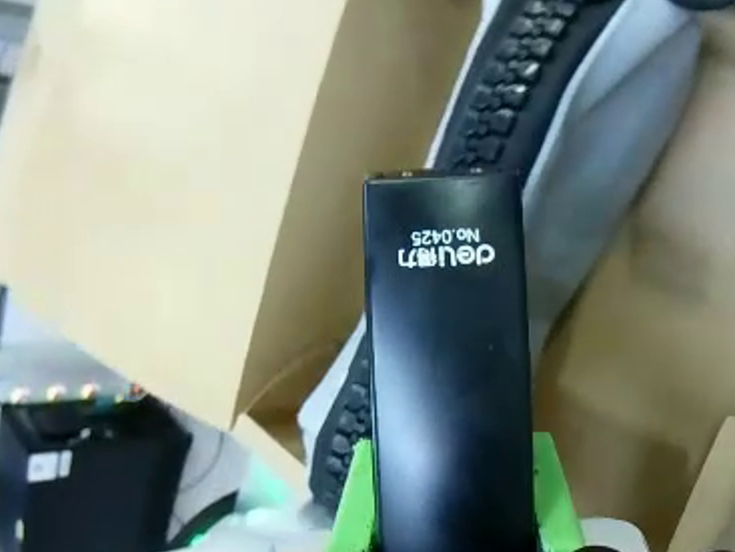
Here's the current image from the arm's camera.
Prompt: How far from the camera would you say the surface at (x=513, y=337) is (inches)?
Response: 4.6 in.

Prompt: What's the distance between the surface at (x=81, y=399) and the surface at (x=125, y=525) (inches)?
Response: 14.6 in.

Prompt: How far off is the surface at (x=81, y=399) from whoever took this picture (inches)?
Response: 75.6 in.

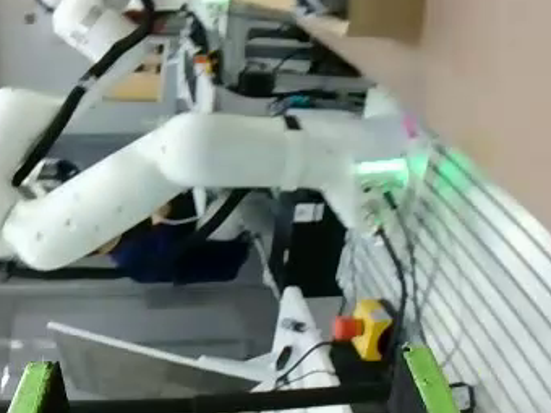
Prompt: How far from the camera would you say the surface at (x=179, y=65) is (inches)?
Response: 124.6 in.

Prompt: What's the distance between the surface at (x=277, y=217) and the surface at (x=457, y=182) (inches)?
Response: 69.5 in.

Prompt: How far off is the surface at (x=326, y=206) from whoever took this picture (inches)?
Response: 91.0 in.

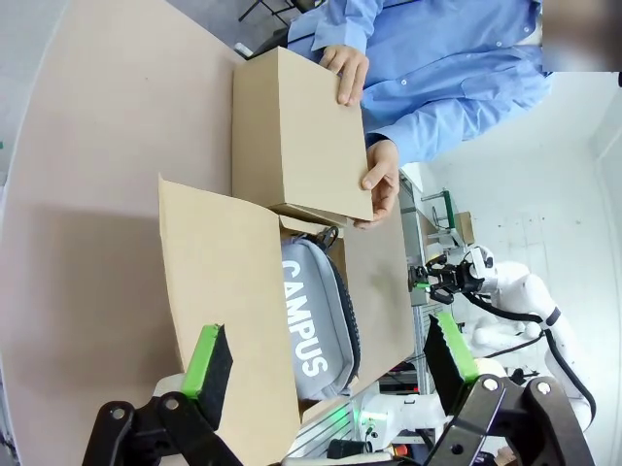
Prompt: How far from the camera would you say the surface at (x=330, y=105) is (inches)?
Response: 23.0 in.

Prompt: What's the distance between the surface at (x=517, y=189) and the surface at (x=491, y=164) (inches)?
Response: 14.6 in.

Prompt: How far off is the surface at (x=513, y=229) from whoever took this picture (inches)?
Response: 114.7 in.

